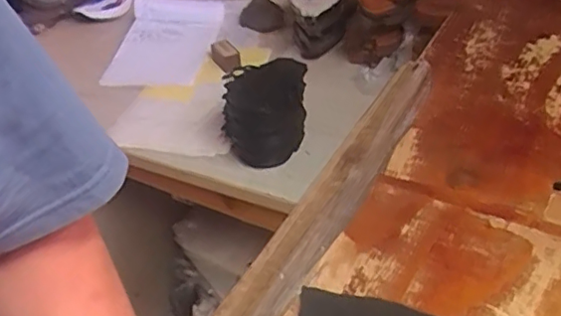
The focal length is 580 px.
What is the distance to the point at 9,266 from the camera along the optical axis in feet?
1.160

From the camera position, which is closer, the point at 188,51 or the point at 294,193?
the point at 294,193

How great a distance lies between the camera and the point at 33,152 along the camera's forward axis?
30.5cm

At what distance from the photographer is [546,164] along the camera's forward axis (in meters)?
0.545

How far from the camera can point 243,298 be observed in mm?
424

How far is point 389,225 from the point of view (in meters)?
0.497

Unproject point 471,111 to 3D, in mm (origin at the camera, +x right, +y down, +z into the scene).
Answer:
(209, -51, 634)

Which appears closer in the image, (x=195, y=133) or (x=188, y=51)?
(x=195, y=133)

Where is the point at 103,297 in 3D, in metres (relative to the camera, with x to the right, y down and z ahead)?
(-0.105, 0.083, 0.347)

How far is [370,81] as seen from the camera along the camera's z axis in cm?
105.6

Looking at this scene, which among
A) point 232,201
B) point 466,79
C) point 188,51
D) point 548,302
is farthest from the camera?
point 188,51

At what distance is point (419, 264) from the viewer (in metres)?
0.462

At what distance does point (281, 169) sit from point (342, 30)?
1.578 feet

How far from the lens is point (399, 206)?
0.519 m

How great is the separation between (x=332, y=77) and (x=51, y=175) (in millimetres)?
854

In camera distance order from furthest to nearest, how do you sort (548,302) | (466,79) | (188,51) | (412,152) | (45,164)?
(188,51), (466,79), (412,152), (548,302), (45,164)

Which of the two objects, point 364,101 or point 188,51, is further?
point 188,51

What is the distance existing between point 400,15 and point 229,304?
0.792m

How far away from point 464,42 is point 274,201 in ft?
1.099

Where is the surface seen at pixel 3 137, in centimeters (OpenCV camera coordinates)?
(-14.0, -1.0, 29.3)

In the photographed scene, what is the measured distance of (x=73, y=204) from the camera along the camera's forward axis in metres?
0.329

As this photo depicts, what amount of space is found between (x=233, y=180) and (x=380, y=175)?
1.169ft

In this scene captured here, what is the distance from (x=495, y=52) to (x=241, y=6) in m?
0.811
